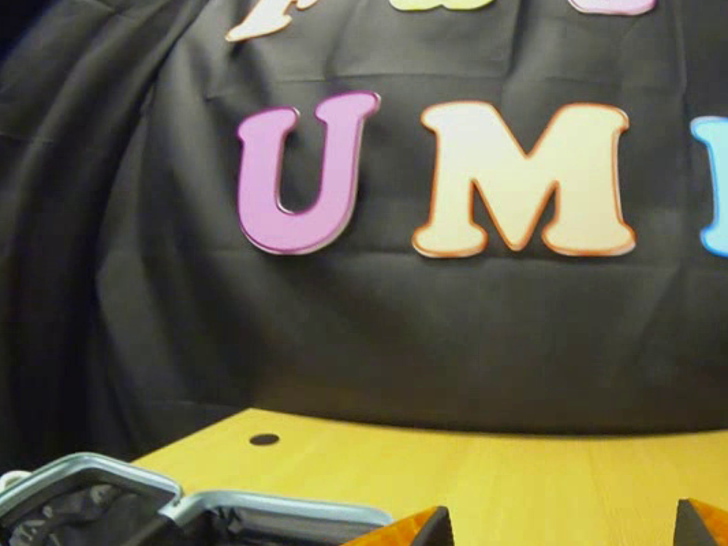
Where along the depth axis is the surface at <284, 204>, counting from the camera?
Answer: Roughly 77.7 centimeters.
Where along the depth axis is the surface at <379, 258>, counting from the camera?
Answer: Roughly 70.0 centimeters.
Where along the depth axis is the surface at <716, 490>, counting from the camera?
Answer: Roughly 31.9 centimeters.
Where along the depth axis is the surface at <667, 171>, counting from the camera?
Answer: Roughly 53.1 centimeters.
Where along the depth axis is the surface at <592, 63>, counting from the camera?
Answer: Roughly 58.0 centimeters.
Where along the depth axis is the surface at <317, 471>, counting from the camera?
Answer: Roughly 55.2 centimeters.
